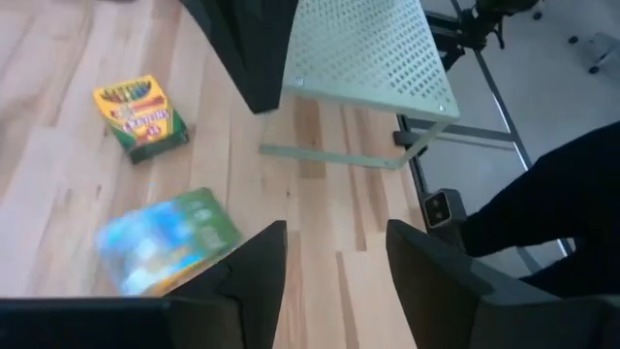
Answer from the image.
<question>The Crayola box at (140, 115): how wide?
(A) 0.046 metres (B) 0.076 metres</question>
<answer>B</answer>
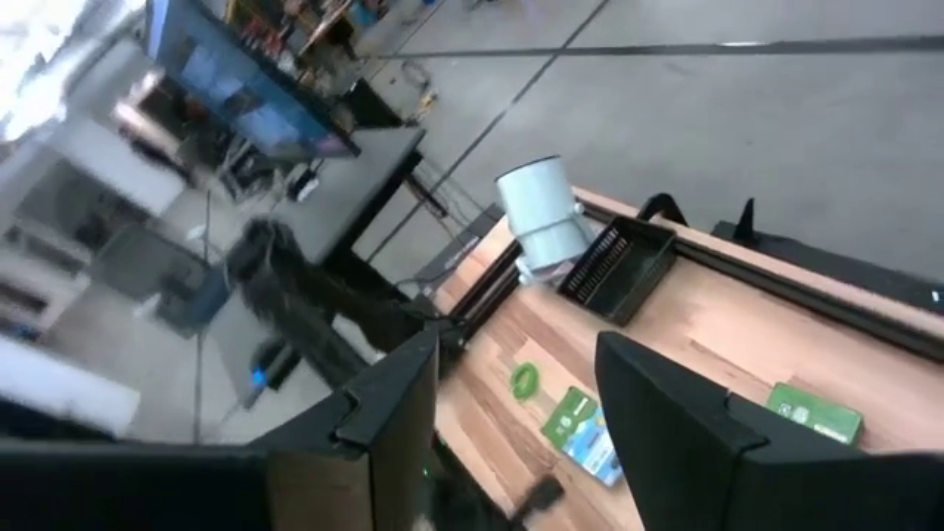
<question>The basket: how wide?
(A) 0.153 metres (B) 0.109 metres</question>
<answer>A</answer>
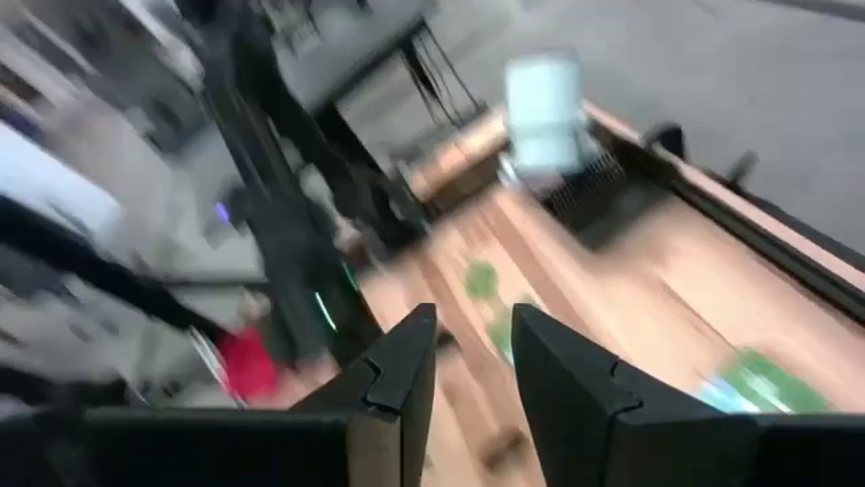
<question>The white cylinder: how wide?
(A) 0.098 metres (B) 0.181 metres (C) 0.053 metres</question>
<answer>A</answer>
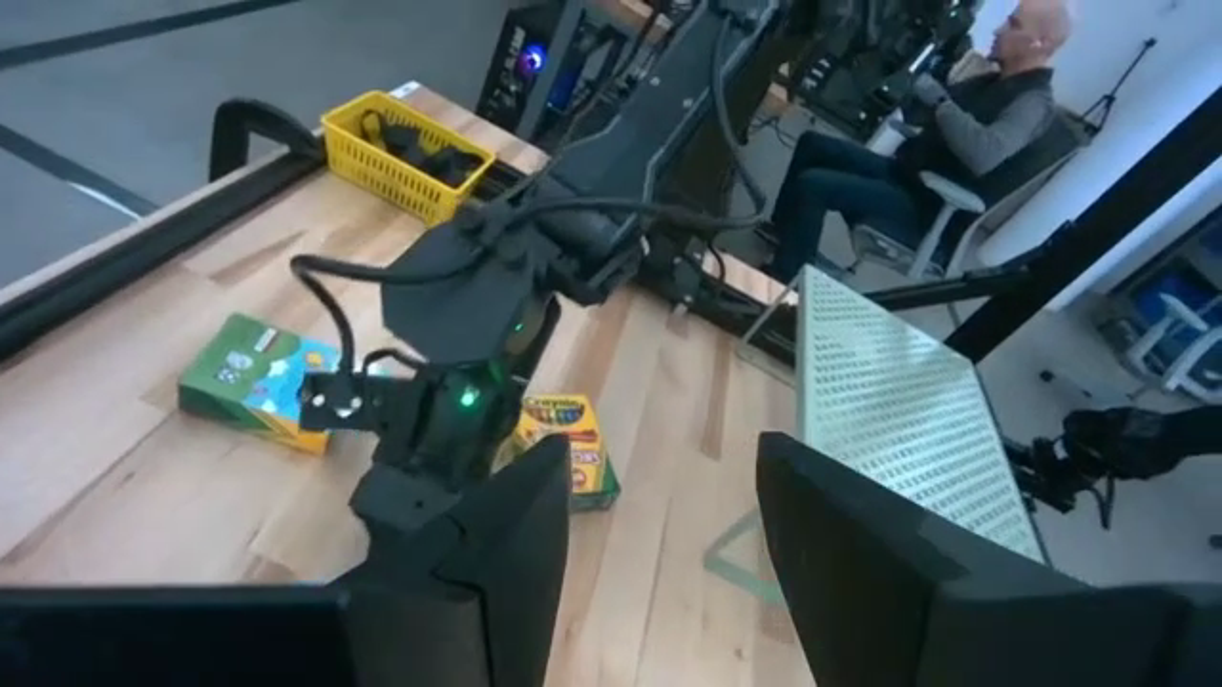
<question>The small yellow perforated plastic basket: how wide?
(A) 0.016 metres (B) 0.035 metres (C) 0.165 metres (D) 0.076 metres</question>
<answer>C</answer>
